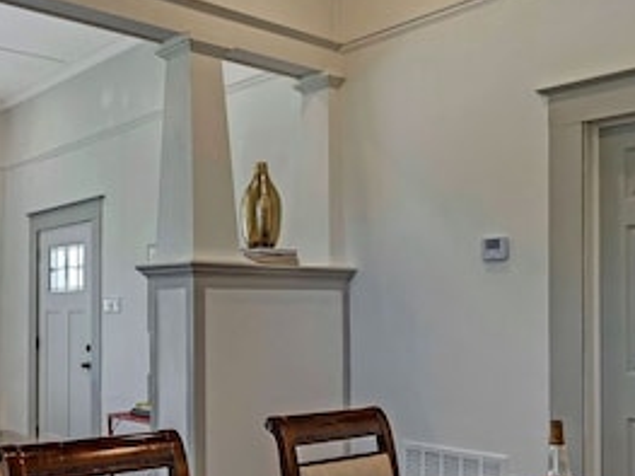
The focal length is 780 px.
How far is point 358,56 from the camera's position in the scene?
4151 mm

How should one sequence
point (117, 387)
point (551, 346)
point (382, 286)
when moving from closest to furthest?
point (551, 346) < point (382, 286) < point (117, 387)

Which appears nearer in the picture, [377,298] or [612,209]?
[612,209]

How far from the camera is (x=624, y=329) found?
10.7ft

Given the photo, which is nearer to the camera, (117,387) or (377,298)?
(377,298)

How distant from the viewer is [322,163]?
4.16 meters

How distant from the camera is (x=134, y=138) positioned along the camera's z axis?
17.7 feet

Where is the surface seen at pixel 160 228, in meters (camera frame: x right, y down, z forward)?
(-0.73, -0.04, 3.58)

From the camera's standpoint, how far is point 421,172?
3.82m

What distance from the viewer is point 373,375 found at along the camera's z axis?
3920 millimetres

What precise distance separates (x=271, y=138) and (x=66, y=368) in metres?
2.69

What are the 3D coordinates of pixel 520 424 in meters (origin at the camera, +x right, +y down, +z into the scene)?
(0.81, 0.78, 3.38)

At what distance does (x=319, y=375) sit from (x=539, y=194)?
129 centimetres

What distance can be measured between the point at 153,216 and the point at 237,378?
200 cm

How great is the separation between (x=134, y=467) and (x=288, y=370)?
2.17 meters

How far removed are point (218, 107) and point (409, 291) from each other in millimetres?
1231

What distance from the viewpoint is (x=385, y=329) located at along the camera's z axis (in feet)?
12.8

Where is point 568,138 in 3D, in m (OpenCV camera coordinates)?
(0.95, -0.37, 3.36)

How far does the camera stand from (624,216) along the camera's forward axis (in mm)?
3307

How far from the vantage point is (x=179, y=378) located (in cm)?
335

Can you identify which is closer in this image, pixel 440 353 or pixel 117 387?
pixel 440 353

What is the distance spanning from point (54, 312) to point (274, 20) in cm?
335

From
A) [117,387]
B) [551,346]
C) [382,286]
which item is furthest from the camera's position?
[117,387]
